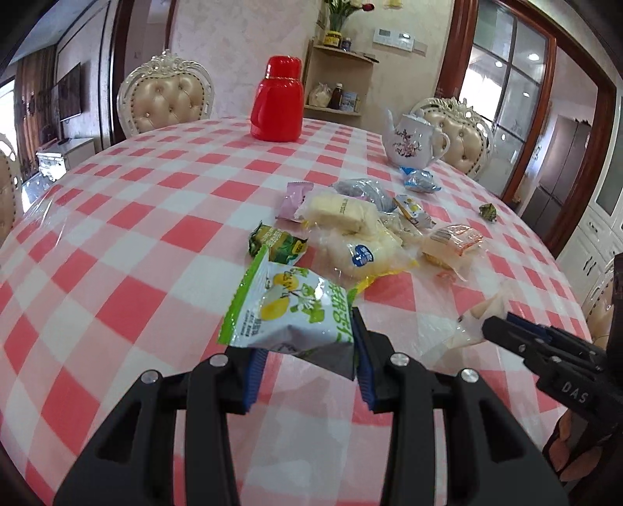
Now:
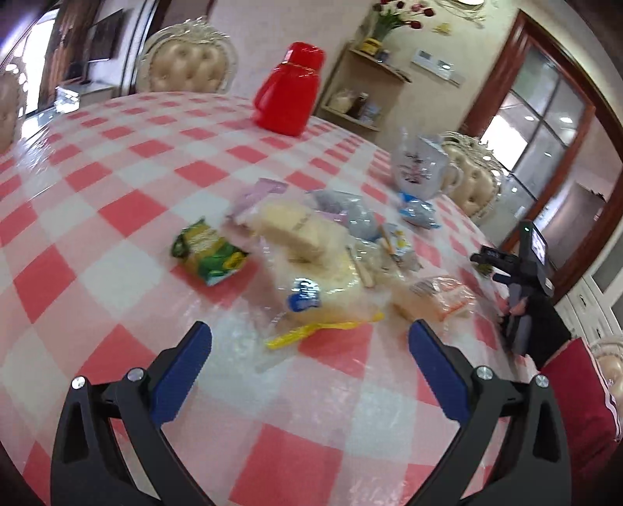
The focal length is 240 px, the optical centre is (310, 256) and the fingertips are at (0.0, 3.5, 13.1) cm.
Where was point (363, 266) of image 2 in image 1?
[391, 230]
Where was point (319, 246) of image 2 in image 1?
[361, 219]
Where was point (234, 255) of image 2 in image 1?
[296, 242]
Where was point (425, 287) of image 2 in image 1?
[442, 234]
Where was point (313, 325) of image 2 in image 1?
[373, 275]
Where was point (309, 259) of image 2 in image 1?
[356, 230]
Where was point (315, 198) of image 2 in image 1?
[338, 188]
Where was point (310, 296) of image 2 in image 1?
[365, 254]
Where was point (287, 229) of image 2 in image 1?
[336, 213]
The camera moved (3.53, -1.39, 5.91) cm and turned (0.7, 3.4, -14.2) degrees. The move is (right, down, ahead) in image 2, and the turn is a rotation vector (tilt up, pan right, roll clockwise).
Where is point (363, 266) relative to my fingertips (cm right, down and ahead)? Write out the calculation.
In image 1: (391, 230)
Lens distortion: too large to triangulate
Depth by eye ≈ 23.3 cm
Right of the camera ≈ 5.3 cm
Down from the camera ≈ 0.9 cm
Offset = (right, down, depth) − fingertips = (5.3, 0.9, 23.3) − (0.0, 3.5, 13.1) = (5.3, -2.6, 10.2) cm
Between the fingers? no
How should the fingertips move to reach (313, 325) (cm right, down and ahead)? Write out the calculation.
In image 1: (373, 275)
Lens distortion: small
Without the rotation = (373, 275) rotated by (-0.7, -3.4, 14.2) degrees = (351, 291)
Shift in x = 351 − 313 = 38 px
Pixels from centre = 351 − 310 = 41 px
Depth = (focal length × move right − pixels from centre × move ahead) ÷ shift = (240 × 3.53 − 41 × 5.91) ÷ 38 = (847.2 − 242.31) ÷ 38 = 604.89 ÷ 38 = 15.9 cm
Right of the camera = (x − centre x) × depth ÷ focal length = (313 − 310) × 15.9 ÷ 240 = 0.2 cm
Down from the camera = (y − centre y) × depth ÷ focal length = (325 − 256) × 15.9 ÷ 240 = 4.6 cm
Offset = (right, down, depth) − fingertips = (0.2, 4.6, 15.9) − (0.0, 3.5, 13.1) = (0.2, 1.1, 2.8) cm
Between the fingers? no
